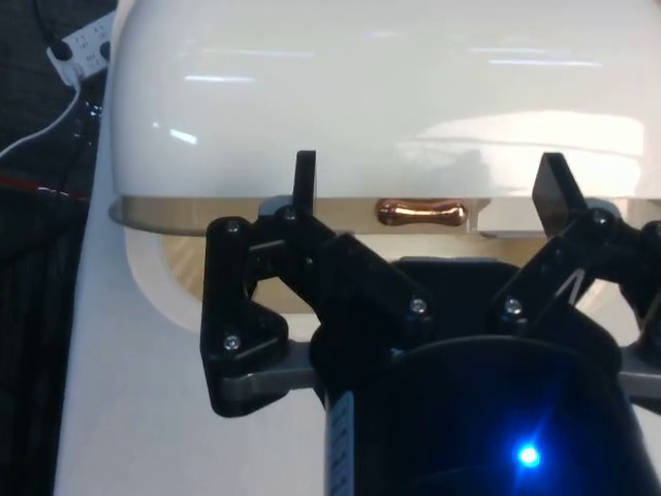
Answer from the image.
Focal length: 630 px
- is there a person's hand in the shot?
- No, there's no hand visible in the photo.
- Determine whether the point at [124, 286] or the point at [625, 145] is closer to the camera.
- That would be the point at [625, 145].
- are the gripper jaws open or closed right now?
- The gripper jaws are open, with a wide gap between them.
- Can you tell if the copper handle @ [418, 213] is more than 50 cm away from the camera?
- no
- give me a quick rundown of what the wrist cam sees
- A black two-finger gripper with a lit blue LED is reaching toward a glossy white rounded cover that has a shiny copper-coloured handle. It's all on a white surface, with a white power strip and cables against a dark area at the upper left.
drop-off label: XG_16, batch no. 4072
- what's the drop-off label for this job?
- The drop-off label is XG_16.
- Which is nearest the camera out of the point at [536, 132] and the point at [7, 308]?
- The point at [536, 132] is nearer.
